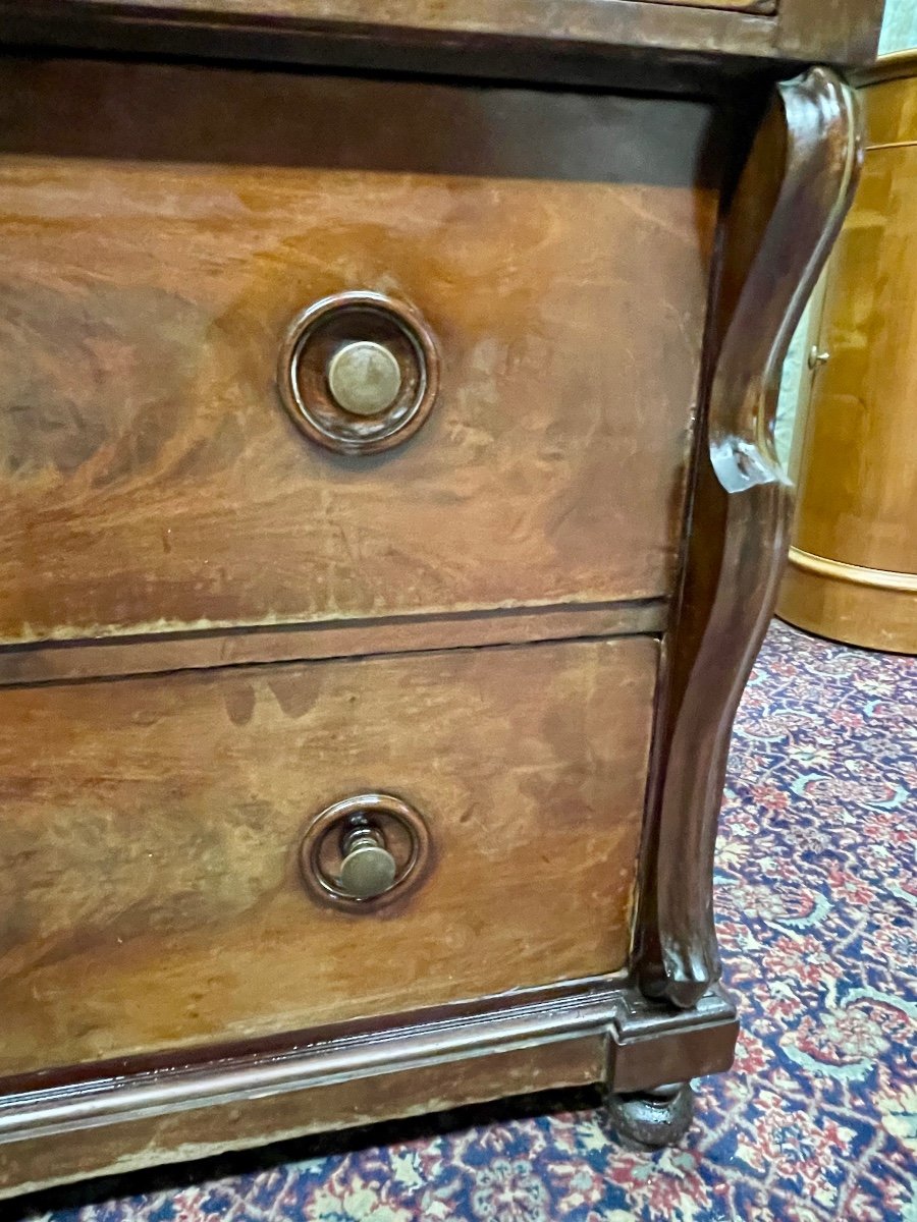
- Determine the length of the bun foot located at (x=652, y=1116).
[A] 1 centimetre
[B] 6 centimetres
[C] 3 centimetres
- [B]
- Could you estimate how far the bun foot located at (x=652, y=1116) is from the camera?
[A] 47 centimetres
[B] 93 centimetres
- [B]
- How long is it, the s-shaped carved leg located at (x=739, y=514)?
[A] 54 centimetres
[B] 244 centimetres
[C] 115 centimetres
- [A]
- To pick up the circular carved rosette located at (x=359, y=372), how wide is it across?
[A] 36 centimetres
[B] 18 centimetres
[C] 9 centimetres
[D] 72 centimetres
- [C]
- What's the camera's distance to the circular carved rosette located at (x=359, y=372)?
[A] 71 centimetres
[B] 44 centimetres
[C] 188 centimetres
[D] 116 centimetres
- [A]
